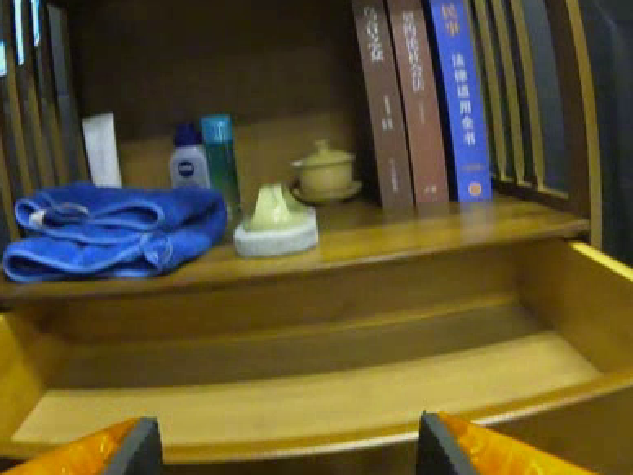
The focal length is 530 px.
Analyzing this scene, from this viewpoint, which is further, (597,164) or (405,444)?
(597,164)

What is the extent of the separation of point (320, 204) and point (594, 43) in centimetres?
71.4

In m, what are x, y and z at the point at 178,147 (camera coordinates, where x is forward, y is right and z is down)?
(0.666, -0.178, -0.132)

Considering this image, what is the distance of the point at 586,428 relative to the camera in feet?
0.636

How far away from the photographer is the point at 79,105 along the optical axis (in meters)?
0.664

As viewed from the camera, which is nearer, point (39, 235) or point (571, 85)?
point (571, 85)

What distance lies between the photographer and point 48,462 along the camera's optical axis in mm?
105

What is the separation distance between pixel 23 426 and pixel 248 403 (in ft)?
0.648

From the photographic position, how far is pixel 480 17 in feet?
1.747

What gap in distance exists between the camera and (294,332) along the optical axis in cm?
51.2

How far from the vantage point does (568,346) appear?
16.42 inches

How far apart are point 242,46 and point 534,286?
1.652 feet

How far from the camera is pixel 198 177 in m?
0.663

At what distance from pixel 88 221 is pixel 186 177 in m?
0.238

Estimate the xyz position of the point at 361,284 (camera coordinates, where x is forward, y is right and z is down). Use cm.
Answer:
(50.0, 4.2, 5.1)

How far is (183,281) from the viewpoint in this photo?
1.277 ft

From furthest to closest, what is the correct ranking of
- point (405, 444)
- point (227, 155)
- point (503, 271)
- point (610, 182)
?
1. point (610, 182)
2. point (227, 155)
3. point (503, 271)
4. point (405, 444)

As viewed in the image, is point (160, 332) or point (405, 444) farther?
point (160, 332)

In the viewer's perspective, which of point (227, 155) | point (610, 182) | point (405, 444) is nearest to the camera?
point (405, 444)

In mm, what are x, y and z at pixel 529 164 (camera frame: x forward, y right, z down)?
(512, 219, -84)

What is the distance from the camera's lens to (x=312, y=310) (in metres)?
0.506

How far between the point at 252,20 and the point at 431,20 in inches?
10.65

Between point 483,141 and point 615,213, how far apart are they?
0.592 metres
